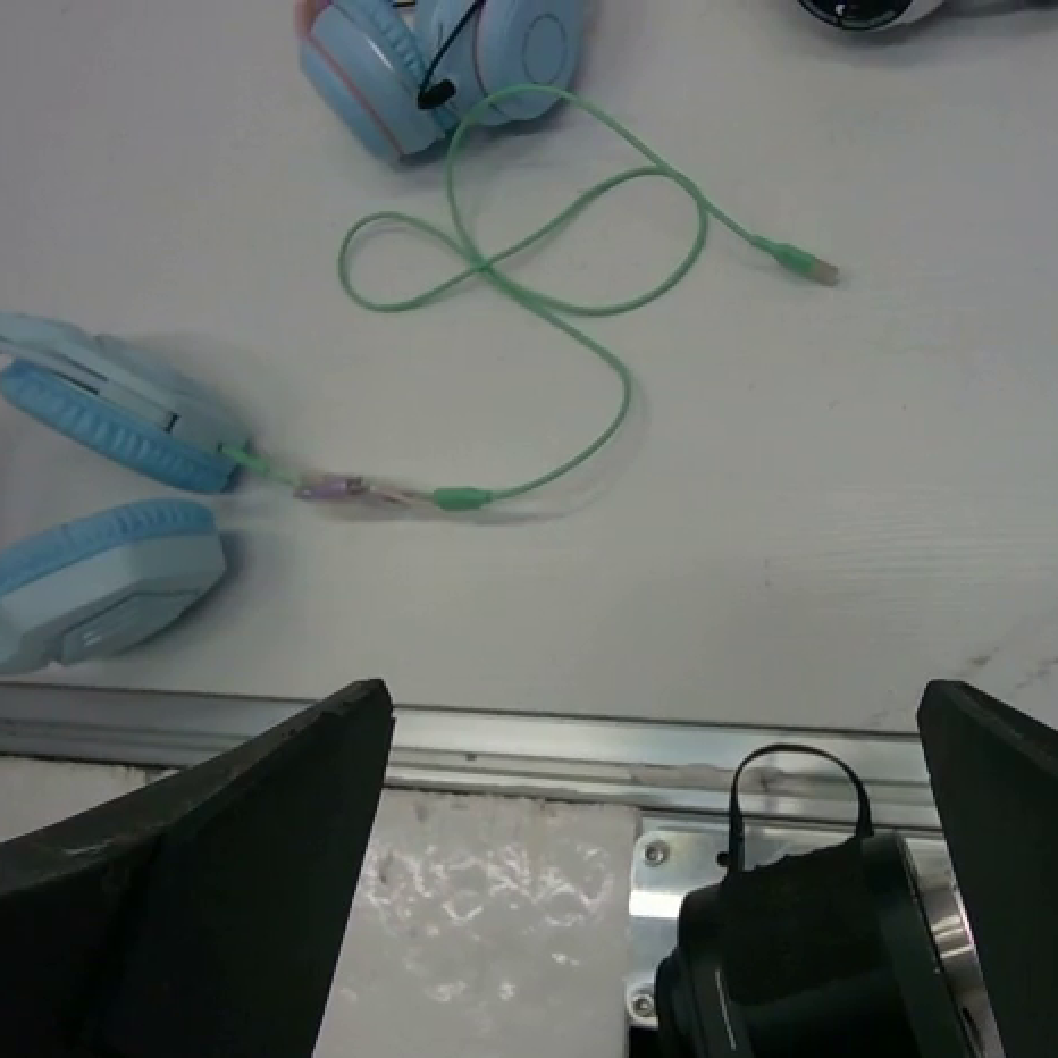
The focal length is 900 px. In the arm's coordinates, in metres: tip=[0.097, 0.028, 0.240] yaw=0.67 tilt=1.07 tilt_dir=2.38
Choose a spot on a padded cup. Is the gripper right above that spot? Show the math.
Padded cup: at (148, 521)
Spot straight below the gripper: (809, 719)
Offset right in the picture ≈ -0.297 m
Offset up in the picture ≈ 0.096 m
Picture right, in the arm's axes = (cos(yaw), sin(yaw)) = (cos(0.67), sin(0.67)) = (0.784, 0.621)
Picture up, in the arm's axes = (-sin(yaw), cos(yaw)) = (-0.621, 0.784)
Move = offset right · picture right + offset up · picture up = -0.297 · (0.784, 0.621) + 0.096 · (-0.621, 0.784) = (-0.292, -0.109) m
New position = tip + move = (0.097, 0.028) + (-0.292, -0.109) = (-0.195, -0.081) m
Distance to move = √((-0.292)² + (-0.109)²) = 0.312 m
Lined up (within 0.02 m)? 0.312 ≥ 0.02, so no
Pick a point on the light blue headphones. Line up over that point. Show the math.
Light blue headphones: at (103, 580)
Spot straight below the gripper: (809, 719)
Offset right in the picture ≈ -0.305 m
Offset up in the picture ≈ 0.066 m
Picture right, in the arm's axes = (cos(yaw), sin(yaw)) = (cos(0.67), sin(0.67)) = (0.784, 0.621)
Picture up, in the arm's axes = (-sin(yaw), cos(yaw)) = (-0.621, 0.784)
Move = offset right · picture right + offset up · picture up = -0.305 · (0.784, 0.621) + 0.066 · (-0.621, 0.784) = (-0.280, -0.138) m
New position = tip + move = (0.097, 0.028) + (-0.280, -0.138) = (-0.183, -0.110) m
Distance to move = √((-0.280)² + (-0.138)²) = 0.312 m
Lined up to begin with (within 0.02 m)? 0.312 ≥ 0.02, so no
